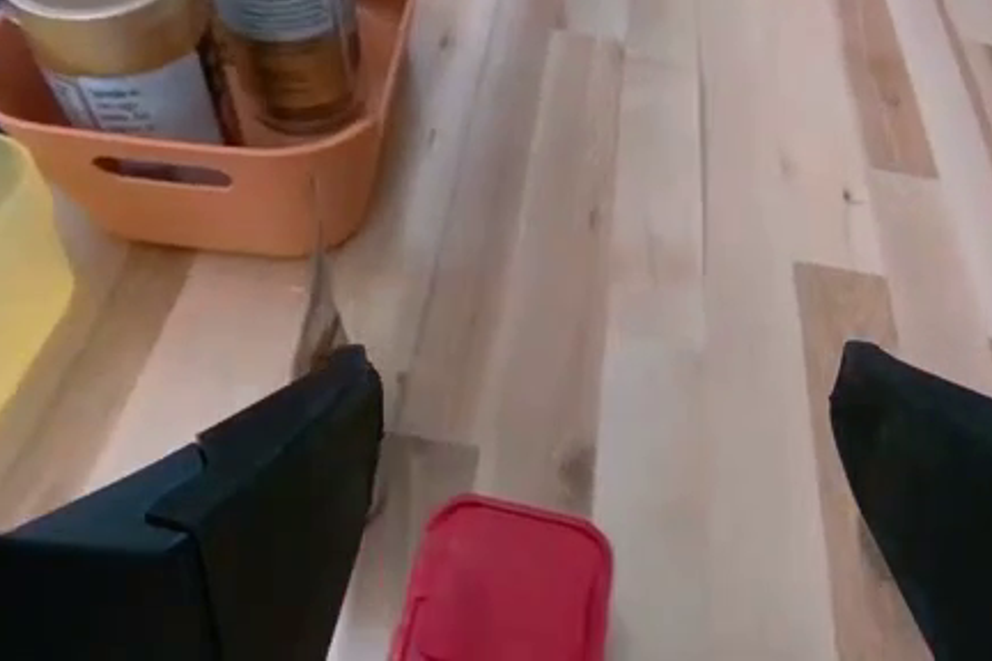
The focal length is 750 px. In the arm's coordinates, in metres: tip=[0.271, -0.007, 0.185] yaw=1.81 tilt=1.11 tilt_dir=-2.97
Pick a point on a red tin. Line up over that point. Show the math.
Red tin: at (504, 581)
Spot straight below the gripper: (536, 599)
Gap right in the image ≈ -0.008 m
Gap up in the image ≈ 0.004 m
Image right, in the arm's axes = (cos(yaw), sin(yaw)) = (cos(1.81), sin(1.81)) = (-0.237, 0.972)
Image up, in the arm's axes = (-sin(yaw), cos(yaw)) = (-0.972, -0.237)
Move = gap right * image right + gap up * image up = -0.008 * (-0.237, 0.972) + 0.004 * (-0.972, -0.237) = (-0.002, -0.009) m
New position = tip + move = (0.271, -0.007) + (-0.002, -0.009) = (0.269, -0.016) m
Distance to move = sqrt((-0.002)^2 + (-0.009)^2) = 0.009 m
Lined up before moving (within 0.02 m)? 0.009 < 0.02, so yes
